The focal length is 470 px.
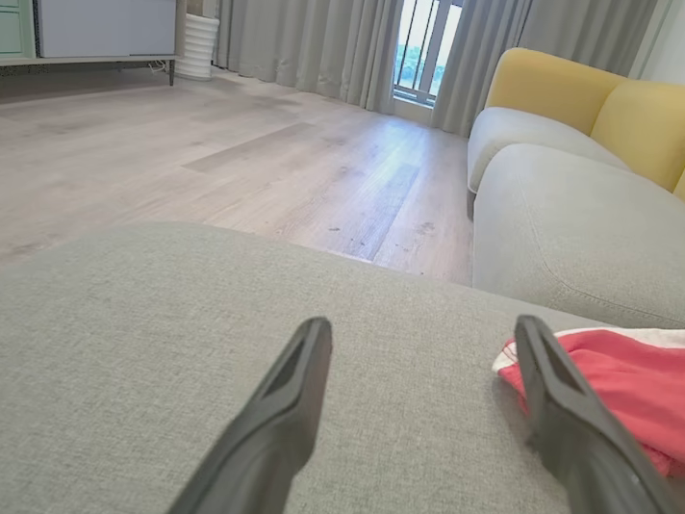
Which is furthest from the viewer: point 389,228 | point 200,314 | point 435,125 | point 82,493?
point 435,125

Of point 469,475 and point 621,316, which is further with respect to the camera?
point 621,316

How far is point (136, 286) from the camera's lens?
1.112 feet

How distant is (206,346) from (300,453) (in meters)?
0.21

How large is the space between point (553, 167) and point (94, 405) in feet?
3.77

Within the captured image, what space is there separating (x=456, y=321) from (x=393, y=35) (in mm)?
3515

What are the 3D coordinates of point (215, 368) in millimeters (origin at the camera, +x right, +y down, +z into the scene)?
(-68, 61, 265)

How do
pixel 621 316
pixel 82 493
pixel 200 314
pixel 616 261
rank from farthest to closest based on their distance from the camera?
pixel 616 261 > pixel 621 316 > pixel 200 314 > pixel 82 493

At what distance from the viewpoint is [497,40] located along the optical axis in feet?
10.81

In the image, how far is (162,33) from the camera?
8.537 ft

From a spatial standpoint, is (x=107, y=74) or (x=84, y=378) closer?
(x=84, y=378)

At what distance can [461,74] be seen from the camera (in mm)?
3437

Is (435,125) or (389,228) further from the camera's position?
(435,125)

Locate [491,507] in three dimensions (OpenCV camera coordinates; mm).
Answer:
(66, 113, 197)

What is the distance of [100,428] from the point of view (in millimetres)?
220

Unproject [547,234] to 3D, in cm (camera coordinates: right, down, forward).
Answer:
(32.4, -3.7, 71.3)

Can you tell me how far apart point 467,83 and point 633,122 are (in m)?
1.72

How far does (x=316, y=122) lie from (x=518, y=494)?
8.883 ft

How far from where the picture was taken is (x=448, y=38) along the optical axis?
354.1cm

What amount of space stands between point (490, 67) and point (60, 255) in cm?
352.2

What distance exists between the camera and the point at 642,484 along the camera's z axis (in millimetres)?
57

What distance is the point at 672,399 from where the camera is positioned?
0.21m

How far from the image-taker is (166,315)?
308 mm
